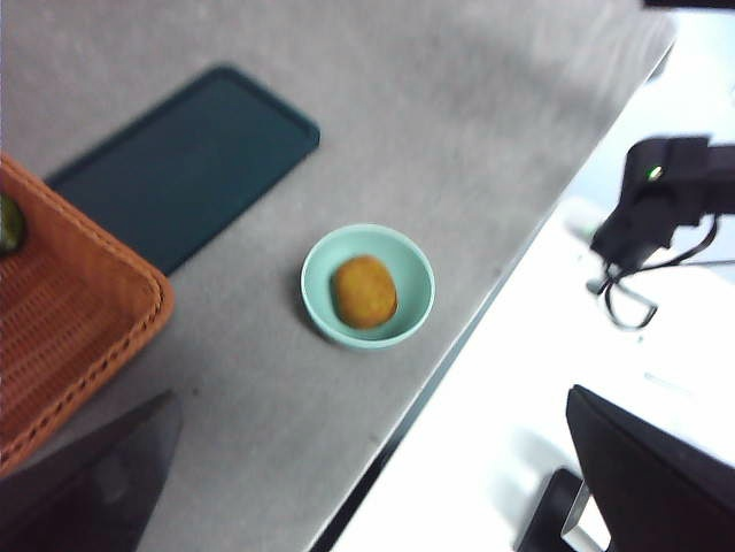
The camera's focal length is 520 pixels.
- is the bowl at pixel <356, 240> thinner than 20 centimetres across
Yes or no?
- yes
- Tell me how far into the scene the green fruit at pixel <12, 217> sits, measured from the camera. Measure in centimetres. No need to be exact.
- I'd estimate 45 centimetres.
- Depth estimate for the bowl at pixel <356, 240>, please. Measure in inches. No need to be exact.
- Maybe 20 inches.
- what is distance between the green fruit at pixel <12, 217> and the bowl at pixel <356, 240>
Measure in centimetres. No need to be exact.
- Just about 30 centimetres.
